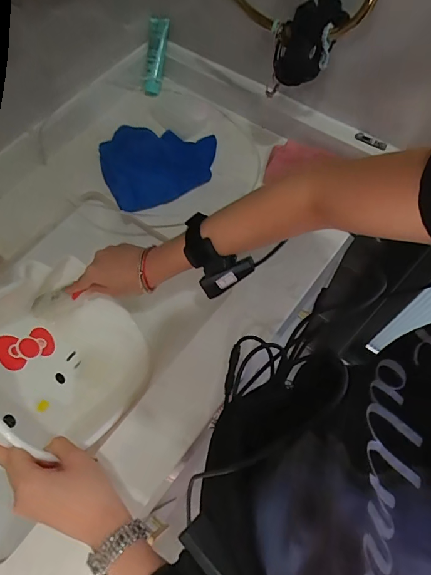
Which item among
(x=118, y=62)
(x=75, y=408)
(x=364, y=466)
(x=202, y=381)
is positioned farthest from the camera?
(x=118, y=62)

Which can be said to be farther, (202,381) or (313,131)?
(313,131)

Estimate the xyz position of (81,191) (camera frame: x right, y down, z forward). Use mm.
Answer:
(-225, -160, 631)

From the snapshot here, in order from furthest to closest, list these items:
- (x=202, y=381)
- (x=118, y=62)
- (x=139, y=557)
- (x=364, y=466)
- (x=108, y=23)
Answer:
1. (x=118, y=62)
2. (x=108, y=23)
3. (x=202, y=381)
4. (x=139, y=557)
5. (x=364, y=466)

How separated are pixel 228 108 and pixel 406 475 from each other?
0.665 m

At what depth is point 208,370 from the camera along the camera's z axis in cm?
48.9

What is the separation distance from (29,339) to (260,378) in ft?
1.166

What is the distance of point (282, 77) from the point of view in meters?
0.478

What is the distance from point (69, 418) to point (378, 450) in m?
0.460

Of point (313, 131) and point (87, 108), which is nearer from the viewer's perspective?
point (313, 131)

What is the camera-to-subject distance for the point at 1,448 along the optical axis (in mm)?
388

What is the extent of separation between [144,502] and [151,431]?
75 millimetres

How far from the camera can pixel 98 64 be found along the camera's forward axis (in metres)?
0.671

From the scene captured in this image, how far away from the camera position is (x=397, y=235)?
0.297 m

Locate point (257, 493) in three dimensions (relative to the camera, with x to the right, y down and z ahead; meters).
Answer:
(0.038, 0.191, 0.349)

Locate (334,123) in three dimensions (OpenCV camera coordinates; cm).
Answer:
(19.0, -26.4, 60.6)

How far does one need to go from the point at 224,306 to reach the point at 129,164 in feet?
0.886

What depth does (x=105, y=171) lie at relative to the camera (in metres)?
0.613

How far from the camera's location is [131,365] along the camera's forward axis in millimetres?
596

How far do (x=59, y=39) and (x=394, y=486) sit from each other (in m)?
0.725

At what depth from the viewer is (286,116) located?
62.3 cm

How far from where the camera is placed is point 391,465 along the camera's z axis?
19.0cm
